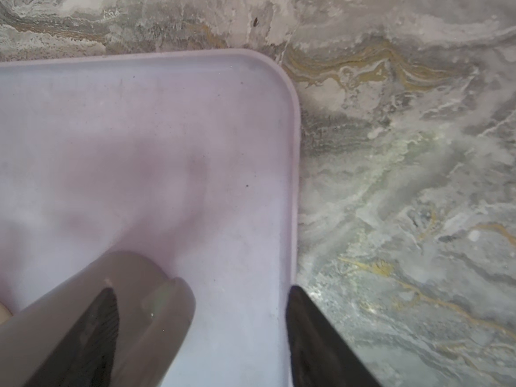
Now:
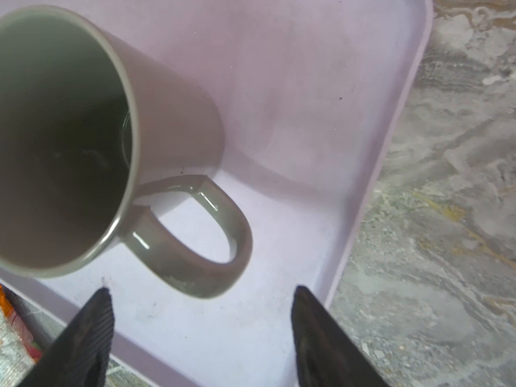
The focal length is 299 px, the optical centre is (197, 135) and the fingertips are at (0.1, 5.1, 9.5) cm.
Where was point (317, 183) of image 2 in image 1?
[250, 272]
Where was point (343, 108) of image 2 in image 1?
[252, 194]
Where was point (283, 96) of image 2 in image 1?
[197, 196]
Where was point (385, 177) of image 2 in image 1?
[311, 249]
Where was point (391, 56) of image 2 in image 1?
[278, 135]
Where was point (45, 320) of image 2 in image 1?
out of view
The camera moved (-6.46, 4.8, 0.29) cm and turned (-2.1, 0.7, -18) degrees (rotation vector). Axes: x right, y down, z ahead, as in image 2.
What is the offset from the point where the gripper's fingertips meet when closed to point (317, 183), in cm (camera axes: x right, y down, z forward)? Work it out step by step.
Match in image 1: (250, 272)
Lens distortion: small
With the camera's turn undone = (250, 272) rotated by (2.1, -0.7, 18) degrees = (203, 268)
Shift in x = 203 - 317 = -114 px
Pixels from centre = 203 - 197 = 6 px
Depth = (focal length * move right - pixels from centre * move ahead) / shift = (299 * (-6.46) - 6 * 0.29) / (-114) = (-1931.54 - 1.74) / (-114) = -1933.28 / (-114) = 17.0 cm
Right of the camera: about 6.8 cm
Down from the camera: about 2.5 cm
From the fingertips = (right, down, depth) - fingertips = (6.8, 2.5, 17.0) - (0.1, 5.1, 9.5) = (6.7, -2.6, 7.5) cm
Is that point where the fingertips would close? no
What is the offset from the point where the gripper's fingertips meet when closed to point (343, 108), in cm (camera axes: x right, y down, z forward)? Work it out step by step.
Match in image 1: (252, 194)
Lens distortion: small
With the camera's turn undone = (252, 194) rotated by (2.1, -0.7, 18) degrees = (229, 196)
Shift in x = 229 - 343 = -114 px
Pixels from centre = 229 - 197 = 32 px
Depth = (focal length * move right - pixels from centre * move ahead) / shift = (299 * (-6.46) - 32 * 0.29) / (-114) = (-1931.54 - 9.28) / (-114) = -1940.82 / (-114) = 17.0 cm
Right of the camera = (x - centre x) * depth / focal length = (343 - 197) * 17.0 / 299 = 8.3 cm
Down from the camera = (y - centre y) * depth / focal length = (108 - 135) * 17.0 / 299 = -1.5 cm
From the fingertips = (right, down, depth) - fingertips = (8.3, -1.5, 17.0) - (0.1, 5.1, 9.5) = (8.2, -6.6, 7.5) cm
Is that point where the fingertips would close? no
